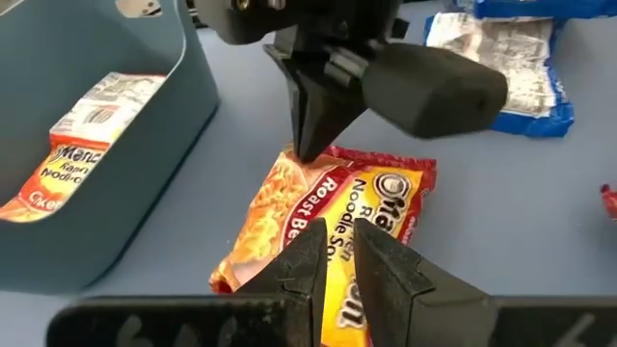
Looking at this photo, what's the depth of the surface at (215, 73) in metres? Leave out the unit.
0.370
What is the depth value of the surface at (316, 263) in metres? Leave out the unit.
0.071
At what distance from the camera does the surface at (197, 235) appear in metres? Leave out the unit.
0.247
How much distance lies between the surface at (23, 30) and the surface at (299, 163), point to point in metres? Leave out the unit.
0.319
